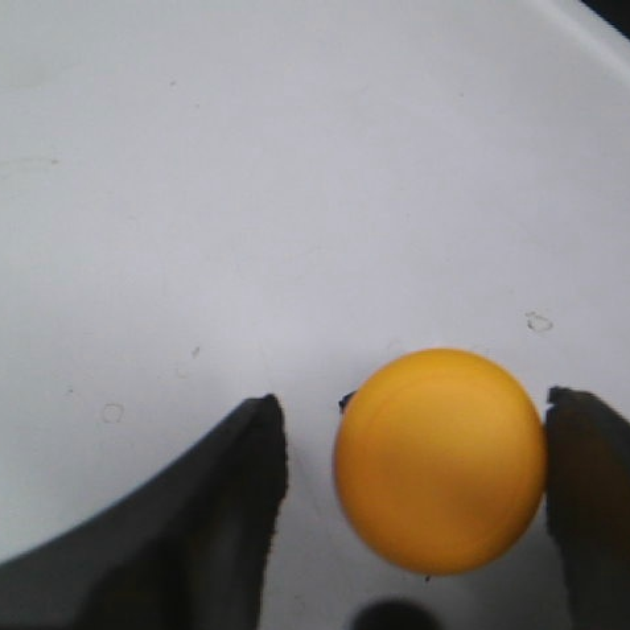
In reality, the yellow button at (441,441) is 39 mm wide.
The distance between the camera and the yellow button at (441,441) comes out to 118 mm.
